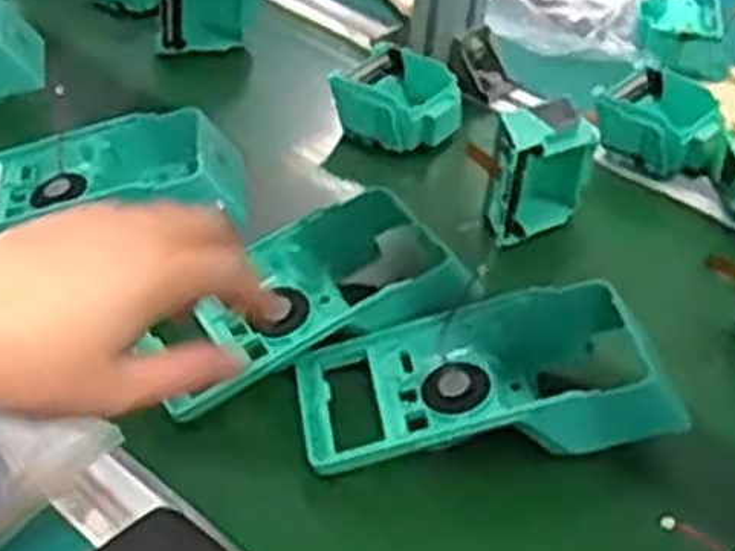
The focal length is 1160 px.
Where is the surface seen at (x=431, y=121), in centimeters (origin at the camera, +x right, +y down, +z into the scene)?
(4.4, -10.5, 78.8)

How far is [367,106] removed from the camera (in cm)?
79.6

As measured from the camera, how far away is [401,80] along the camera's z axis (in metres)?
0.839

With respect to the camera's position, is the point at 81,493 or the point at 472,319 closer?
the point at 81,493

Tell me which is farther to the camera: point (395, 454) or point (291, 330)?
point (291, 330)

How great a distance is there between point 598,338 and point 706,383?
93 millimetres

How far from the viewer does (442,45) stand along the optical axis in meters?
0.844

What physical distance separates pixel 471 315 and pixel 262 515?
15.9 centimetres

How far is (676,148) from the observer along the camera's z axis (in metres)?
0.784

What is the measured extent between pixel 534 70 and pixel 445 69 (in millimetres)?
80

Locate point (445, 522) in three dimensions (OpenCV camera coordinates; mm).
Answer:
(37, 117, 554)

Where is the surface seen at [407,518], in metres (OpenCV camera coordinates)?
(0.019, 0.114, 0.551)

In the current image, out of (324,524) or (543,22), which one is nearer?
(324,524)

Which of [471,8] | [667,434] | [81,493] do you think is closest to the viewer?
[81,493]

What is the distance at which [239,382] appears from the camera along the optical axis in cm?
58.9

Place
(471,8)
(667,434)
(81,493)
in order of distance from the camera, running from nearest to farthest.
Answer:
1. (81,493)
2. (667,434)
3. (471,8)

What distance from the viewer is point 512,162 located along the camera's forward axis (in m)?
0.696

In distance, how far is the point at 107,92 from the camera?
35.67 inches

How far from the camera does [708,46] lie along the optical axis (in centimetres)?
89.8

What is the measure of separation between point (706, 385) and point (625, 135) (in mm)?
191

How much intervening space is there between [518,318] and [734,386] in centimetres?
15.2

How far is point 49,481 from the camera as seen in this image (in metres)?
0.530

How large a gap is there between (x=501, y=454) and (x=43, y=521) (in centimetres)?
22.2
